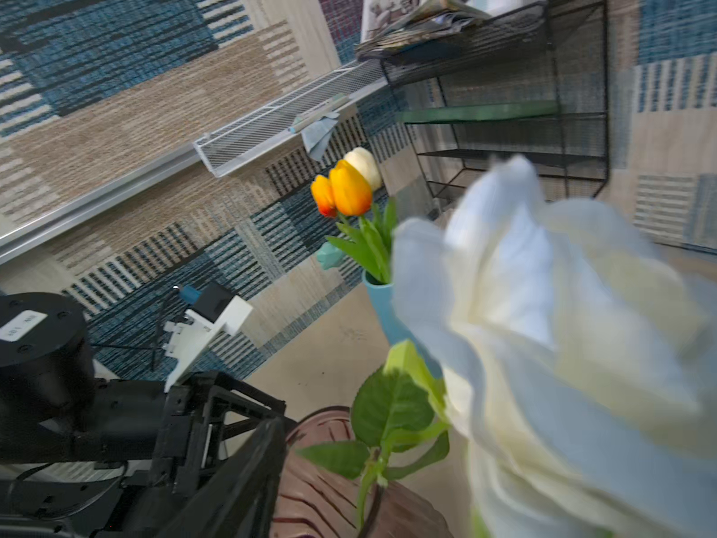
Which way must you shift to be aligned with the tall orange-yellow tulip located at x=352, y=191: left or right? left
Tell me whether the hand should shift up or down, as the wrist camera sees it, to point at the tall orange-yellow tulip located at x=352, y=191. up
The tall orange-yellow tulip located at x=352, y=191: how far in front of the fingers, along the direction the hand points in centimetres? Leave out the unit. 20.0
